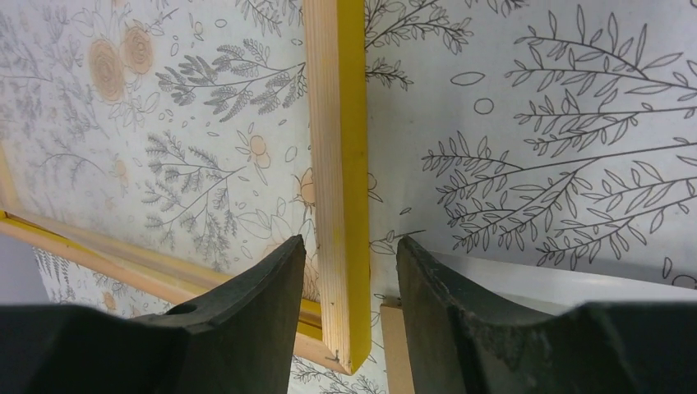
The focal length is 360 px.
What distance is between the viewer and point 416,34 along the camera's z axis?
0.128 m

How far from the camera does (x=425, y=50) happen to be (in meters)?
0.128

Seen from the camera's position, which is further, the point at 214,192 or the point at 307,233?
the point at 214,192

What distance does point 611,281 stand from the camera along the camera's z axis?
0.374ft

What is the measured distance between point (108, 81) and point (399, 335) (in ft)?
0.788

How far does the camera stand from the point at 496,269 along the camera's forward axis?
0.133 m

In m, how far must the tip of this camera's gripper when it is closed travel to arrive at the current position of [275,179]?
0.056

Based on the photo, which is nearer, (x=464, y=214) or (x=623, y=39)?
(x=623, y=39)

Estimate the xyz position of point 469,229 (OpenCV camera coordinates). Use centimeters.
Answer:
(4.5, 1.1, 13.6)

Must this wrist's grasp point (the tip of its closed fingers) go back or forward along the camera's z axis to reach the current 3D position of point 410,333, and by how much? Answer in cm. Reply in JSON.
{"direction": "back", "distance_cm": 3.4}

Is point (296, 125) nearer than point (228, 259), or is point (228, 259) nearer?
point (296, 125)

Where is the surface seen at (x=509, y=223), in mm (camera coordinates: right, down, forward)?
(57, 8, 128)

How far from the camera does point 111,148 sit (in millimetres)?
252

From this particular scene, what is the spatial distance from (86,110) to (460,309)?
295mm

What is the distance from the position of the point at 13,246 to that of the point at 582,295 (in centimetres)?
55.3

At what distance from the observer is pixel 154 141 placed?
22.4cm

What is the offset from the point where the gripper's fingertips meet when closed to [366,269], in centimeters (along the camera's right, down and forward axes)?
(0.7, 1.2, 1.0)

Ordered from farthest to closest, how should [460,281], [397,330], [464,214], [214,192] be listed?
[214,192]
[397,330]
[464,214]
[460,281]

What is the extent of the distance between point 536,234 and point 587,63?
0.185 ft

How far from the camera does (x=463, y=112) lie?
0.415ft

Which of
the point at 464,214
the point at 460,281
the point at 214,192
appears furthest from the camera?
the point at 214,192

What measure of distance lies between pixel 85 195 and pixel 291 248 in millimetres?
259

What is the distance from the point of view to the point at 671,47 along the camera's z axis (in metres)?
0.095

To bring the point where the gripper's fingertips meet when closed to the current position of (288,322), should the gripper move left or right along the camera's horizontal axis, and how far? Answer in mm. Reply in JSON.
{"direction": "left", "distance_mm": 19}

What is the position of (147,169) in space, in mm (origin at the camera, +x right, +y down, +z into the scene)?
(-136, -21, 235)

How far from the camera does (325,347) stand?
0.165 metres

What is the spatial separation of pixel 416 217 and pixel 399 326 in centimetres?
5.2
